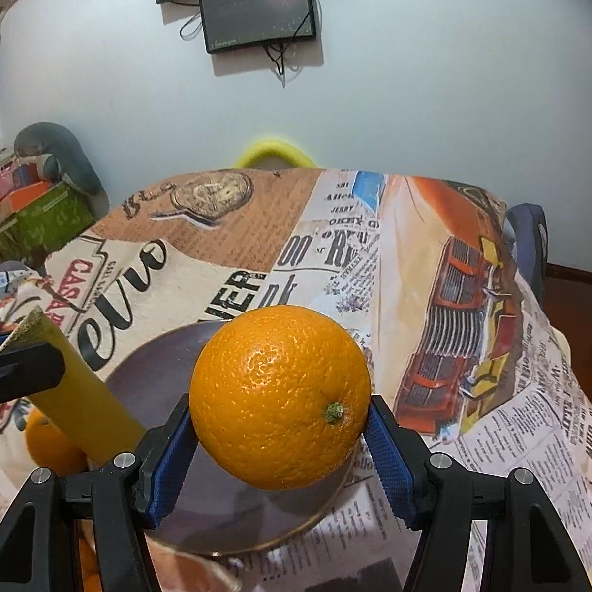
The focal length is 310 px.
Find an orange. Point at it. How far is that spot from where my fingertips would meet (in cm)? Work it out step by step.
Where the fingertips would meet: at (282, 409), depth ≈ 12.9 cm
Orange: at (279, 385), depth ≈ 8.2 cm
Forward = object depth - fingertip depth = 8.2 - 12.9 = -4.7 cm
Right of the fingertips ≈ -0.1 cm
Down from the fingertips ≈ -2.0 cm
Distance = √(forward² + right² + down²) = √((-4.7)² + (-0.1)² + (-2.0)²) = 5.1 cm
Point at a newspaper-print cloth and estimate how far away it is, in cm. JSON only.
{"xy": [407, 263], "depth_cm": 29.2}
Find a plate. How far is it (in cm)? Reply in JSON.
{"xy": [221, 516], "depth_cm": 14.9}
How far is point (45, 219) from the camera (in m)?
1.02
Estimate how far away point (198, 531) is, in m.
0.14
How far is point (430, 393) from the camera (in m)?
0.21
